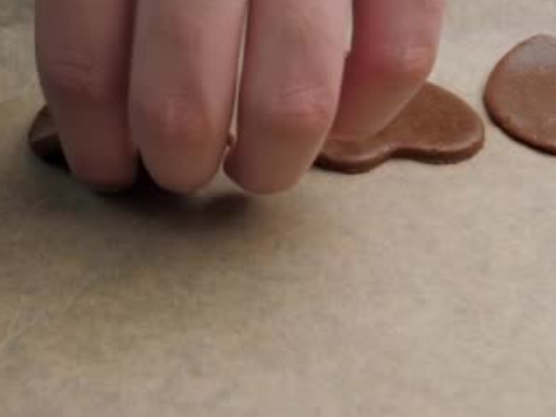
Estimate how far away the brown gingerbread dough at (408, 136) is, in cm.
40.8
